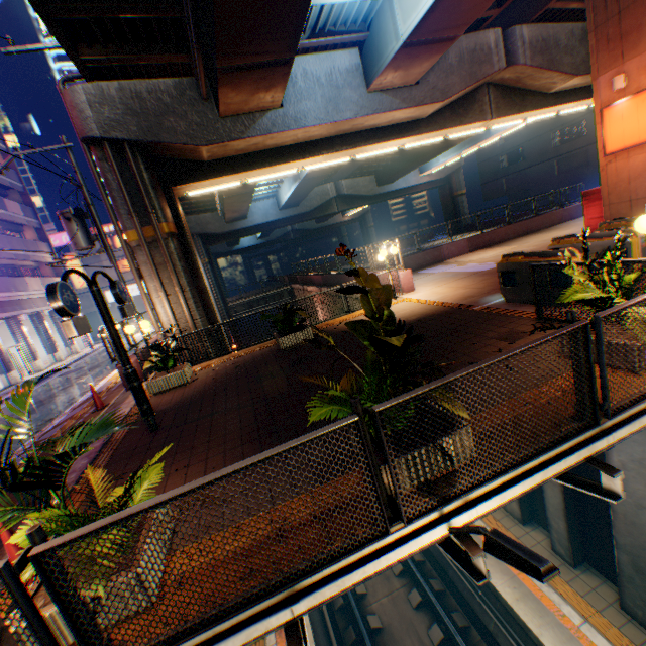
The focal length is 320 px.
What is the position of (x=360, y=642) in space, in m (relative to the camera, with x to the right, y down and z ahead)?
(1.01, 8.49, 8.59)

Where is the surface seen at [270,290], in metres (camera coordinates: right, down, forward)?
(-6.03, -3.74, 36.78)

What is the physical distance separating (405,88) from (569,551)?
1524 centimetres

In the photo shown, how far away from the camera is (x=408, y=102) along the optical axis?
1228 cm

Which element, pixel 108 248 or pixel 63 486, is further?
pixel 108 248

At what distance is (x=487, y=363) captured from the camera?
114 inches

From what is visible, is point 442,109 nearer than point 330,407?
No

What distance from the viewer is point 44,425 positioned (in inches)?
420

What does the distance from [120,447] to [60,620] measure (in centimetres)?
419

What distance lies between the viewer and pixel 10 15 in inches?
2165

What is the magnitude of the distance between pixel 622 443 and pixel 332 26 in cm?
1348

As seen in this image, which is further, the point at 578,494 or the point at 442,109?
the point at 442,109

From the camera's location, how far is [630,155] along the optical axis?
11.4 m

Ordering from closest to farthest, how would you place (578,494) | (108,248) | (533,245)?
(578,494) → (108,248) → (533,245)

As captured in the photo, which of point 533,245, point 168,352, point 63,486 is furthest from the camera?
point 533,245

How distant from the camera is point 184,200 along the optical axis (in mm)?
25500

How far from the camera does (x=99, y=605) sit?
2664 mm

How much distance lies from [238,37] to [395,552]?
9.98m

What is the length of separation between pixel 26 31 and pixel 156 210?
7916 centimetres

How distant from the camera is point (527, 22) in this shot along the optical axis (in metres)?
13.2

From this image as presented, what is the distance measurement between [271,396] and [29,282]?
1105 inches

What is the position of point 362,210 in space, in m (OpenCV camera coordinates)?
(7.68, -21.68, 62.22)

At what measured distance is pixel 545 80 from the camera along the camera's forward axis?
47.4 ft
